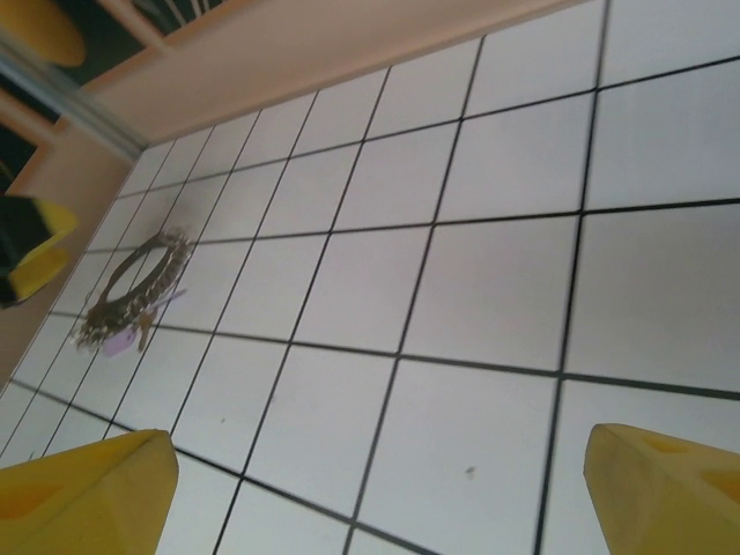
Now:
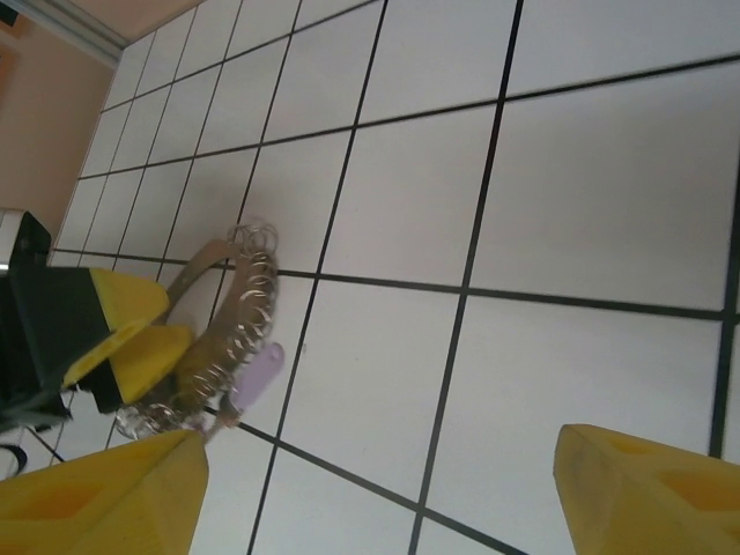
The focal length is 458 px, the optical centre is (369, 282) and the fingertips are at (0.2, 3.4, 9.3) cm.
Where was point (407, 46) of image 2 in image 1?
[374, 179]
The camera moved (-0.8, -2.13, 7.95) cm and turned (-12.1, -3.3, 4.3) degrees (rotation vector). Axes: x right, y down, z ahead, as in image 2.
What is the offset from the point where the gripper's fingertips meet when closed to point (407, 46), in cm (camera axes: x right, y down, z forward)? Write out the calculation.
In image 1: (374, 179)
Lens distortion: small, but the parallax is too slight for a reliable depth
Depth by eye ≈ 28.5 cm
Right of the camera = (x - centre x) · depth / focal length = (407 - 369) · 28.5 / 458 = 2.4 cm
Down from the camera = (y - centre y) · depth / focal length = (46 - 282) · 28.5 / 458 = -14.7 cm
From the fingertips = (right, down, depth) - fingertips = (2.4, -14.7, 28.5) - (0.2, 3.4, 9.3) = (2.2, -18.1, 19.2) cm
Would closing now pinch that exact spot? no
